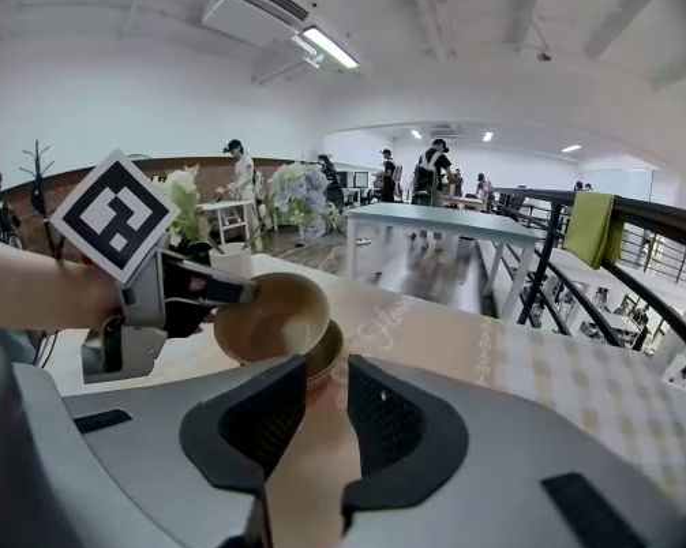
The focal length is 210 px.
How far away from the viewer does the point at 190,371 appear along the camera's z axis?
8.28 inches

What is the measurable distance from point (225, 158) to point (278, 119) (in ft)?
4.292

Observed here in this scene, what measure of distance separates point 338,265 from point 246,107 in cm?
287.4

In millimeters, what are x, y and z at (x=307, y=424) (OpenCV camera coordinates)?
(-32, 147, 176)

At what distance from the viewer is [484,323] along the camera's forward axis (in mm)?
316

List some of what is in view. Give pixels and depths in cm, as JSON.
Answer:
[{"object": "top bowl", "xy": [265, 315], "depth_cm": 22.8}]

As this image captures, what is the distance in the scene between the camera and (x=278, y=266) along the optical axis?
51.3 centimetres

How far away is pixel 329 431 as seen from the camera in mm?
172

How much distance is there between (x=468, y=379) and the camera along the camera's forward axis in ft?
0.729

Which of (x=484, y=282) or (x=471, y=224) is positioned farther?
(x=484, y=282)

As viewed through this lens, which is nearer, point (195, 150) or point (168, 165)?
point (168, 165)

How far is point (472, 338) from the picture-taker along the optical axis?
0.288 m

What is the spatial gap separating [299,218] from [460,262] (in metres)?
2.719

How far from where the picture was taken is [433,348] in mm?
274

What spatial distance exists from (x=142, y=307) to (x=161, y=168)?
9.759ft

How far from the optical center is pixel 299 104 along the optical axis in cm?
319.4

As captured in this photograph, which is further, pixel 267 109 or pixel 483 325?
pixel 267 109

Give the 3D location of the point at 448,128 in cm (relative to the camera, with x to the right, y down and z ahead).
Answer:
(220.8, -290.8, 342.0)
